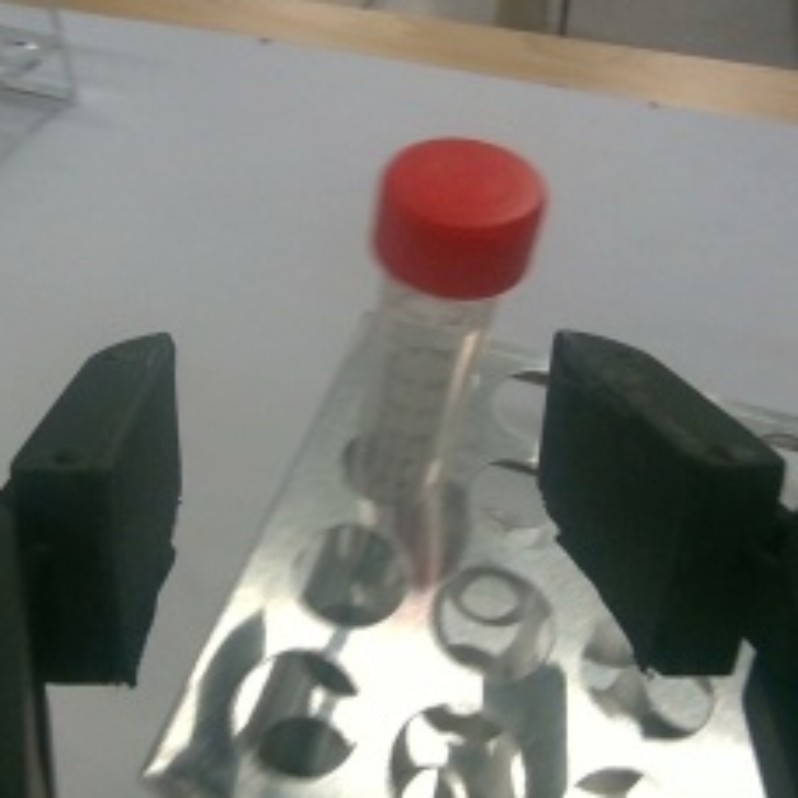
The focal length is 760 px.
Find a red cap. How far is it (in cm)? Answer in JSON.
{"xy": [460, 187], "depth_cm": 9.3}
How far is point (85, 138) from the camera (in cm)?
35.0
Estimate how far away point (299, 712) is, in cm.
11.2
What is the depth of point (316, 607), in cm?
12.2
